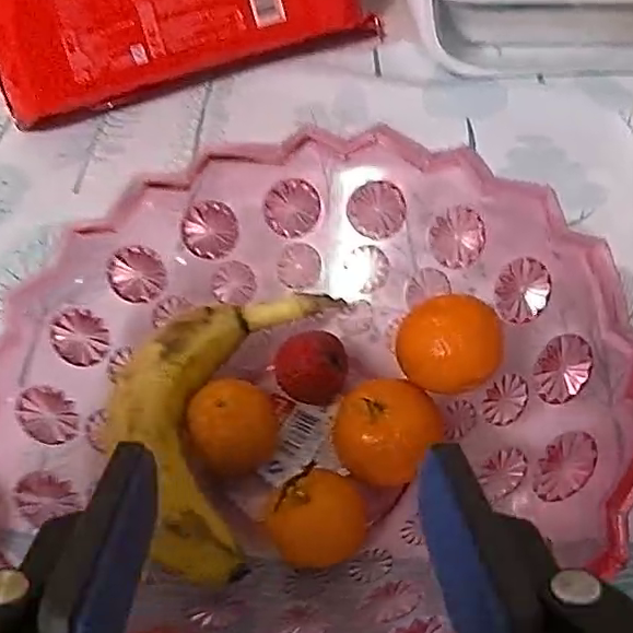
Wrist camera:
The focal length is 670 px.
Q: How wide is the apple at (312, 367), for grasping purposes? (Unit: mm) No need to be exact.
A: around 33 millimeters
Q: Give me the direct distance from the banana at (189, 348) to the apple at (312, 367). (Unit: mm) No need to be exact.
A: around 54 millimeters
